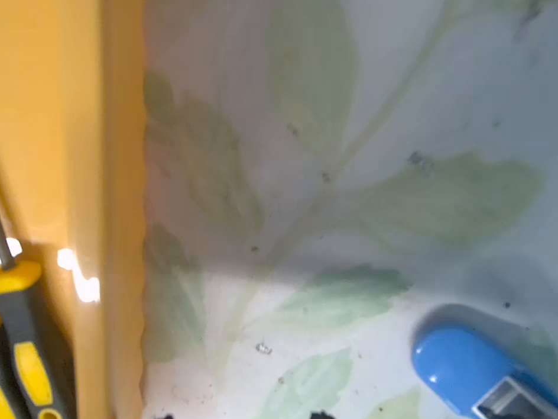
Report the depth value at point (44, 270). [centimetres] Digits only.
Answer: 12.6
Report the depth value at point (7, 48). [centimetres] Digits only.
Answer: 10.6
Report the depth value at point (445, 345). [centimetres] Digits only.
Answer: 13.8
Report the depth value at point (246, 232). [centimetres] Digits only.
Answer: 12.9
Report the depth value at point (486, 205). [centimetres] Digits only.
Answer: 13.0
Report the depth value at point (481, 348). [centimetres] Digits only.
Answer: 13.8
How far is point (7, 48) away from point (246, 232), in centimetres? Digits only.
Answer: 8.7
